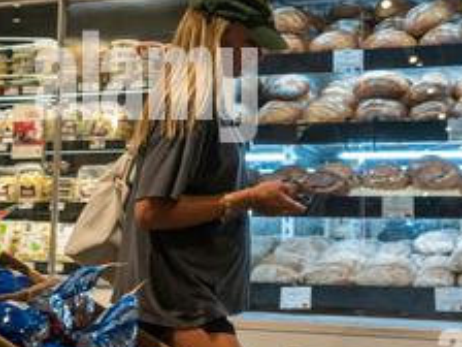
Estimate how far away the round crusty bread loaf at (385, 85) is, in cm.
322.5
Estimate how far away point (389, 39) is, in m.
3.252
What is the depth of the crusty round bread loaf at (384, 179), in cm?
316.0
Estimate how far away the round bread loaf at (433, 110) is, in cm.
311.3
